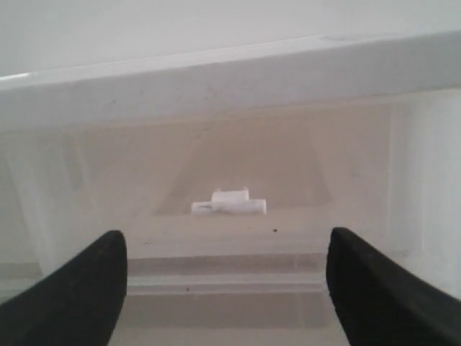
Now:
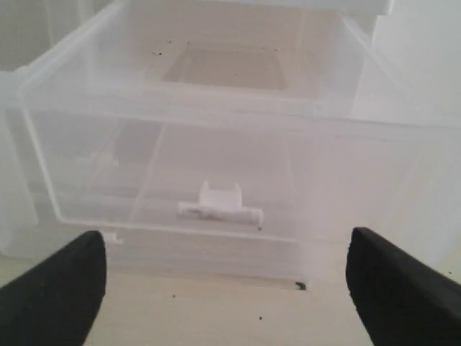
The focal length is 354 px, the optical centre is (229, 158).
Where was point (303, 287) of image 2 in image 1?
out of view
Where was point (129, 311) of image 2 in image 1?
out of view
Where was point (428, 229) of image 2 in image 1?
out of view
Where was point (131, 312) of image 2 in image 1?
out of view
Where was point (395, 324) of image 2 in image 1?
on the gripper
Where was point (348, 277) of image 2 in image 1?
on the gripper
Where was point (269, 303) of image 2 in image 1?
out of view
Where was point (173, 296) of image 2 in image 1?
out of view
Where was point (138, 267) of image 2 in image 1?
out of view
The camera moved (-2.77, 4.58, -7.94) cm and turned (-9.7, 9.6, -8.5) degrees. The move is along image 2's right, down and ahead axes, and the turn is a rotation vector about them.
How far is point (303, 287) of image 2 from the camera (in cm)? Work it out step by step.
Match in image 1: out of view, so can't triangulate
Depth by eye ≈ 31.1 cm
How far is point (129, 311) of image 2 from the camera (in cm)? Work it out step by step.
Match in image 1: out of view, so can't triangulate
Depth by eye ≈ 27.7 cm
